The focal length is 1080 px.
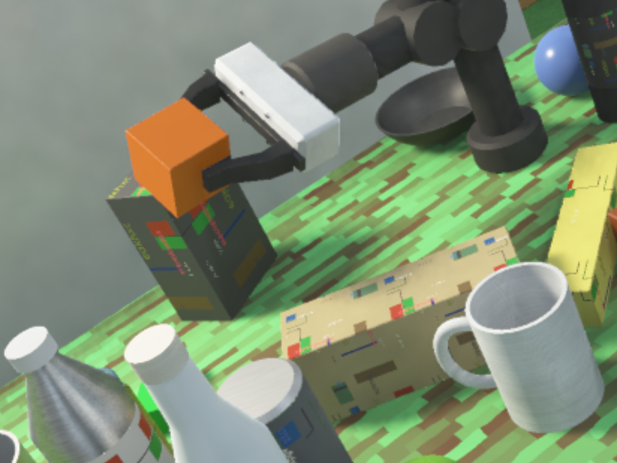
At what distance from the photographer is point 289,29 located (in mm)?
1257

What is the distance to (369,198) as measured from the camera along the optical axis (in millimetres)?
1095

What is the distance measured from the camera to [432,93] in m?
1.185

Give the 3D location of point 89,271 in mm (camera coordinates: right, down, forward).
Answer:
(-247, 46, 1250)

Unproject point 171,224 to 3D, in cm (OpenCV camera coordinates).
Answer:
(-11.9, -0.7, 96.1)

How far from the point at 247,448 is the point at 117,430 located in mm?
142

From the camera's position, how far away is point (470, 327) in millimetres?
737

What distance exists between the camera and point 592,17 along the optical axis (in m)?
0.955

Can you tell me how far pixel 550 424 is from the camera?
0.733 m

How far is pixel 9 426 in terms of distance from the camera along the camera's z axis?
103.1cm

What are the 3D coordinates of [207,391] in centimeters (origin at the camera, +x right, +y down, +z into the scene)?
(-5.6, 8.9, 61.0)

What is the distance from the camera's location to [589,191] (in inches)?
34.72

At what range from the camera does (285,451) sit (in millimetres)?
698
